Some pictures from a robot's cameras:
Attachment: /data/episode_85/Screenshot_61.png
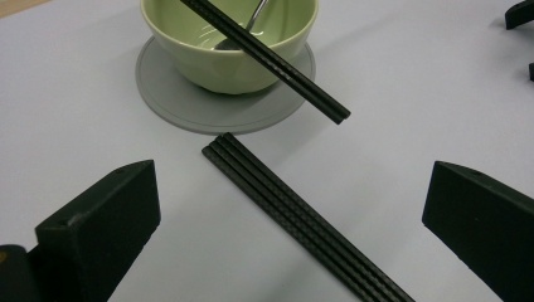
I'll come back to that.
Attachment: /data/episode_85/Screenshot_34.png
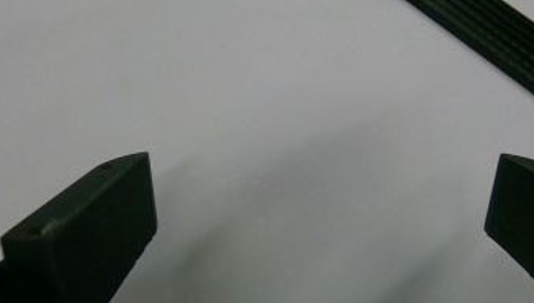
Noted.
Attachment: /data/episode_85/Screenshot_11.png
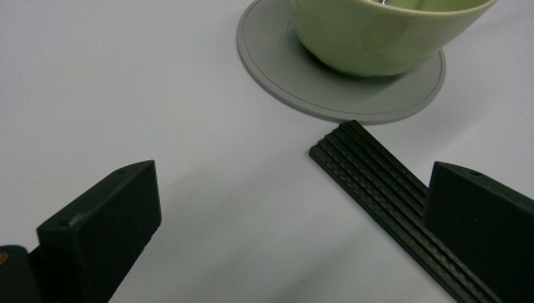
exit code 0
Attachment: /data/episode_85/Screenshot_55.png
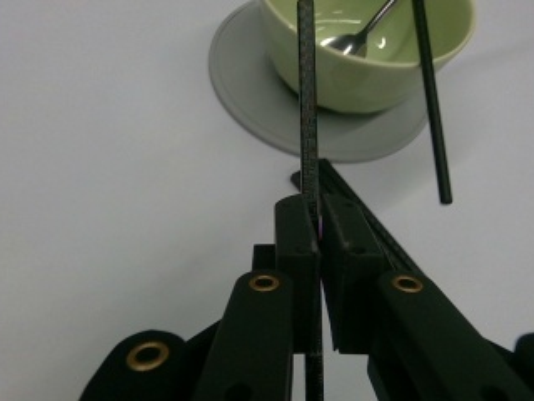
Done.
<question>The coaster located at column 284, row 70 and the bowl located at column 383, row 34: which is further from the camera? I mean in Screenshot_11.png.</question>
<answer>I think the coaster.</answer>
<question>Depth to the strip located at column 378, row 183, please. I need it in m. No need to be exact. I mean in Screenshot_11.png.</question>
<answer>Estimated at 0.15 meters.</answer>
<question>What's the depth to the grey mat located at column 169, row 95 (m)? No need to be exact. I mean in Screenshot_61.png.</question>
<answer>The grey mat located at column 169, row 95 sits about 0.22 meters away.</answer>
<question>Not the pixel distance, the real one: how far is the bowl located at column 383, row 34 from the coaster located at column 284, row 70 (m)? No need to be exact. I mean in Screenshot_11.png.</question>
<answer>About 0.07 meters apart.</answer>
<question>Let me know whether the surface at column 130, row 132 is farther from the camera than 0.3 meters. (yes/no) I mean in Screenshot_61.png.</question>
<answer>No</answer>
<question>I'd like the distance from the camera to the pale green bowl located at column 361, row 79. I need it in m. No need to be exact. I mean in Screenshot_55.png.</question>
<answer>Approximately 0.18 meters.</answer>
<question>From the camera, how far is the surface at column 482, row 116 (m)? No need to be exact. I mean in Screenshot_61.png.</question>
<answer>It's about 0.23 meters away.</answer>
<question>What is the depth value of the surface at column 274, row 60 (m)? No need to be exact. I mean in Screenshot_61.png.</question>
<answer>Depth: 0.15 meters.</answer>
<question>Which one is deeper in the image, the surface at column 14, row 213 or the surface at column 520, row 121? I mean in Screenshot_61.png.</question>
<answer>It would be the surface at column 520, row 121.</answer>
